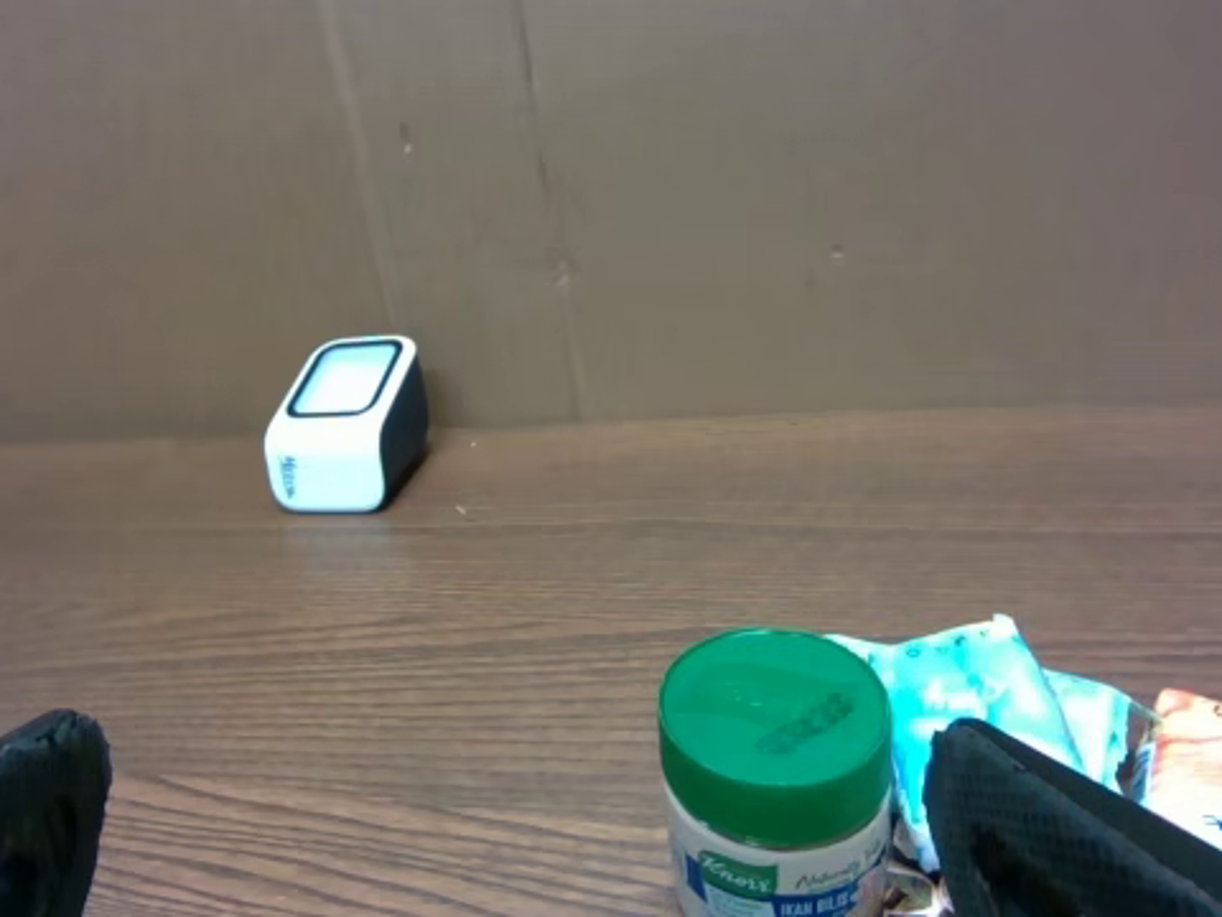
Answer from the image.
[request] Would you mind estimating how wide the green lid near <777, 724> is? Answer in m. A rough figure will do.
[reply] 0.06
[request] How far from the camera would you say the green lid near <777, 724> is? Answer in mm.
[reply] 230
